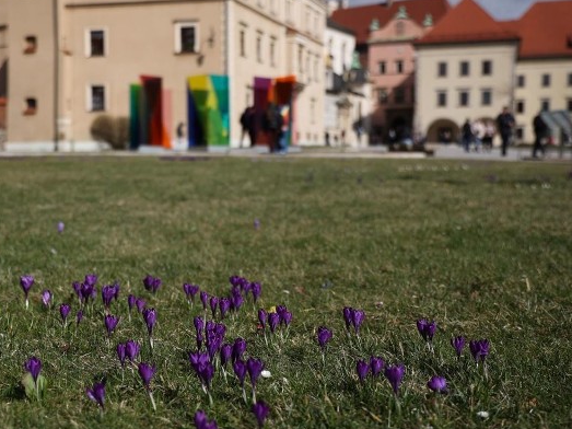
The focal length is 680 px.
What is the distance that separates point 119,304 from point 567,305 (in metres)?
2.47

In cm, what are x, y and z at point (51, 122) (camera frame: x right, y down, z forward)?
(-1561, -619, 4402)

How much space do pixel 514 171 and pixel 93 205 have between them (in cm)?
1229

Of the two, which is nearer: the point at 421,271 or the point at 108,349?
the point at 108,349

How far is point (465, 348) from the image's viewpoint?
310 cm

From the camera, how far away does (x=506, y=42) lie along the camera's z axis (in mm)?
76907

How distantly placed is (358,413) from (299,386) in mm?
294

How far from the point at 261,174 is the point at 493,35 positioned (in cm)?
6803

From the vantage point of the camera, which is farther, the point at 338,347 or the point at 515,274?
the point at 515,274

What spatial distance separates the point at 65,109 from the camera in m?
44.0

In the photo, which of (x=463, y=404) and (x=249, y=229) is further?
(x=249, y=229)

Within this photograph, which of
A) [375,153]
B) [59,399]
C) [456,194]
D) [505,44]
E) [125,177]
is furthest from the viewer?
[505,44]

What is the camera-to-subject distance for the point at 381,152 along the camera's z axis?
3574 centimetres

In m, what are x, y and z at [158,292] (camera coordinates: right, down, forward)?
(-0.78, 0.48, 4.08)

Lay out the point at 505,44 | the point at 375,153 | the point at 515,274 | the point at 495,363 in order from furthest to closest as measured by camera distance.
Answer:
the point at 505,44
the point at 375,153
the point at 515,274
the point at 495,363

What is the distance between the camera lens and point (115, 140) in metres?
43.7

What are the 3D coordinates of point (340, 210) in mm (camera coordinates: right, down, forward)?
(663, -46, 8470)

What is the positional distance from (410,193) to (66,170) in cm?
1038

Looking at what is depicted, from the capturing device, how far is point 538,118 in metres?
28.7

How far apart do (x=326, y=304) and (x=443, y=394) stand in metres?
1.42

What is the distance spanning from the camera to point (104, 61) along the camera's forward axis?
146 ft

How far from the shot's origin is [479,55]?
77349 mm

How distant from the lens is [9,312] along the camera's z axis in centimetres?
355
